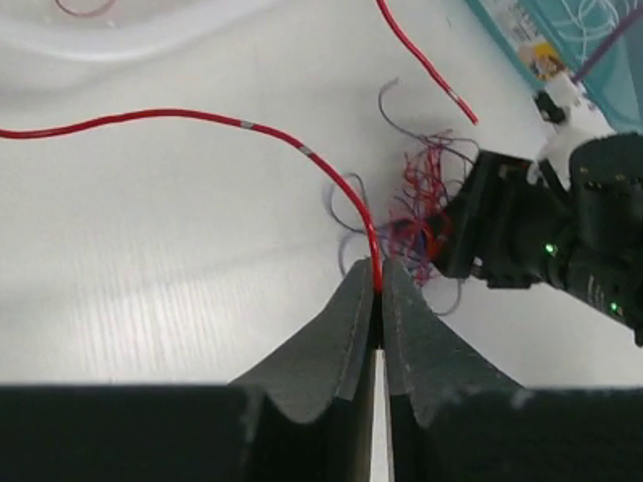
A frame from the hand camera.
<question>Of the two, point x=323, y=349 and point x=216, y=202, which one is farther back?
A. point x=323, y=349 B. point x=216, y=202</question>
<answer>B.</answer>
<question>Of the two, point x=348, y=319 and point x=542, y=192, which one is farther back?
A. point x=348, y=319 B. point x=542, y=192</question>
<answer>B.</answer>
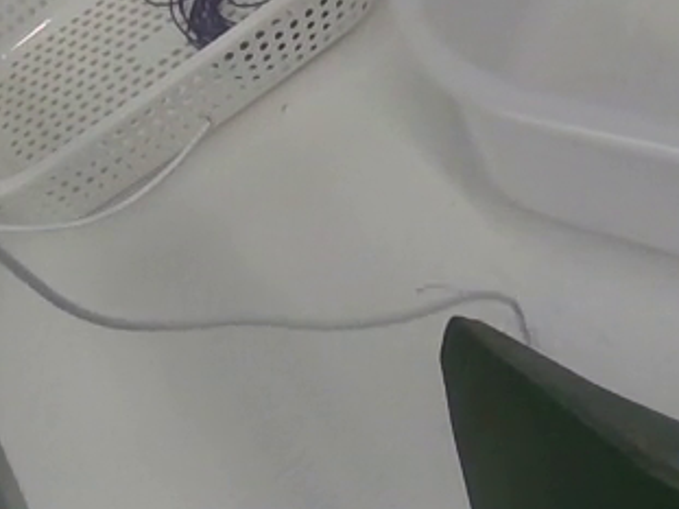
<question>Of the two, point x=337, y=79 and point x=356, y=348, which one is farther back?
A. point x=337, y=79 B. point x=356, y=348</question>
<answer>A.</answer>
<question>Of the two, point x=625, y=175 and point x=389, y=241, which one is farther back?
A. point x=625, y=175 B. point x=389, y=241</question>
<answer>B.</answer>
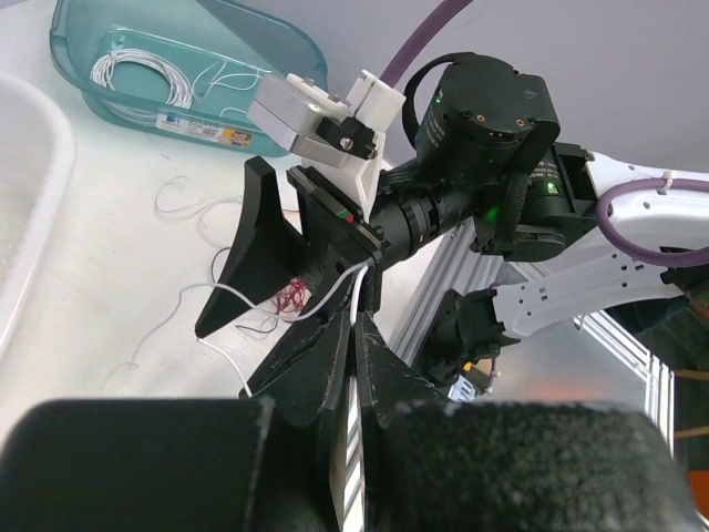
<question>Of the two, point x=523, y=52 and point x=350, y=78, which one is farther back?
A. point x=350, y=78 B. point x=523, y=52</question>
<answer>A.</answer>
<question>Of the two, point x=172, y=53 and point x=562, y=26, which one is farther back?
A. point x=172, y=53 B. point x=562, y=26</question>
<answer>A.</answer>
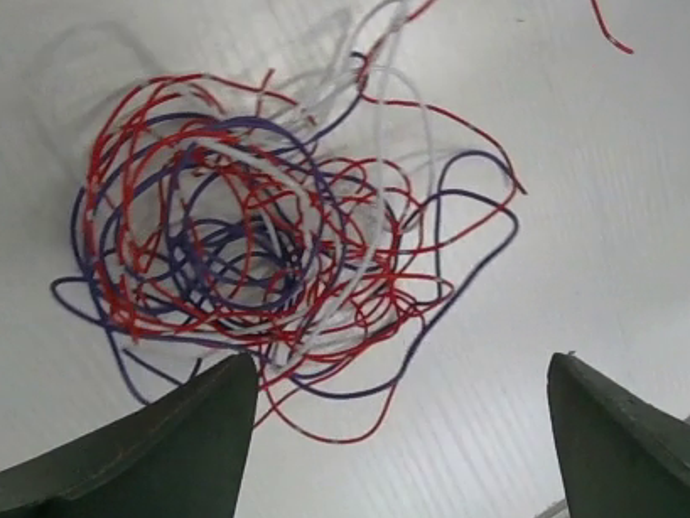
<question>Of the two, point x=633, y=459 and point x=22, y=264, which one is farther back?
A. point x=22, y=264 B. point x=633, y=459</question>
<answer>A.</answer>
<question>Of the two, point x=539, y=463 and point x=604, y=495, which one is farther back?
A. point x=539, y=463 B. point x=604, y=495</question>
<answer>A.</answer>
